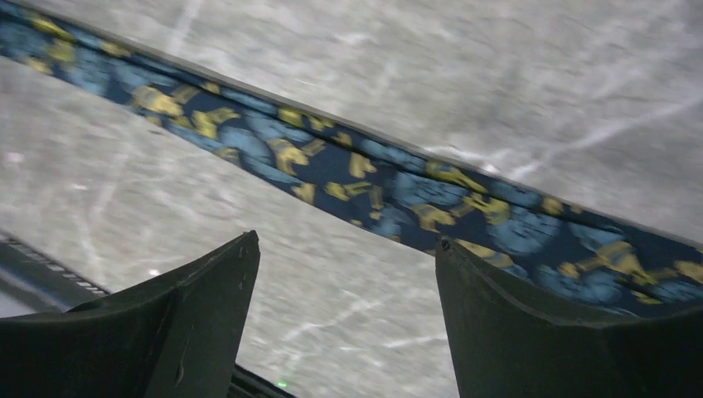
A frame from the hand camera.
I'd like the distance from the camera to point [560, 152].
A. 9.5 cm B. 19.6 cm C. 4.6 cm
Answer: B.
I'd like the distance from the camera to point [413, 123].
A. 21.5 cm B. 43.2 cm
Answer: A.
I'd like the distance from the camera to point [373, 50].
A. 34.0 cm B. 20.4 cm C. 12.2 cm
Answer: B.
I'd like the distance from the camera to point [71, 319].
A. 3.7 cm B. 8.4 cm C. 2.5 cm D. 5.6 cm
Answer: D.
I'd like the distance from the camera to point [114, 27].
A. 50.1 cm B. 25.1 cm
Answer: B.
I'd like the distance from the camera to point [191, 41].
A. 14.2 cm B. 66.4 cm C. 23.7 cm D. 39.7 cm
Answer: C.
